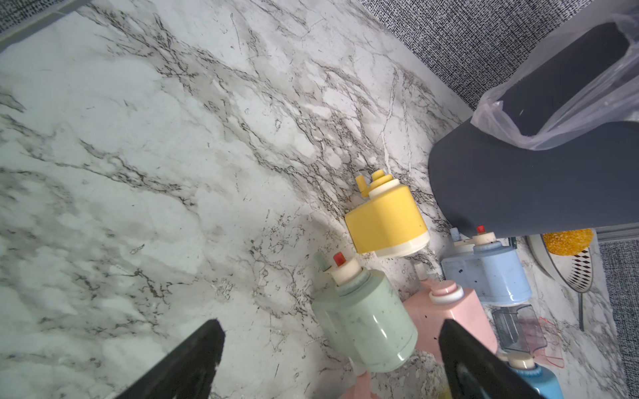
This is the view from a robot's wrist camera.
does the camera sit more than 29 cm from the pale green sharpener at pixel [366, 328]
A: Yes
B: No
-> B
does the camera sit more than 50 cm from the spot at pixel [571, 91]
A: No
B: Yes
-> A
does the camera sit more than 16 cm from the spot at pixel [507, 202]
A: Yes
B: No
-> A
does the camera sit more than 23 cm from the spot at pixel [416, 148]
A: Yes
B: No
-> A
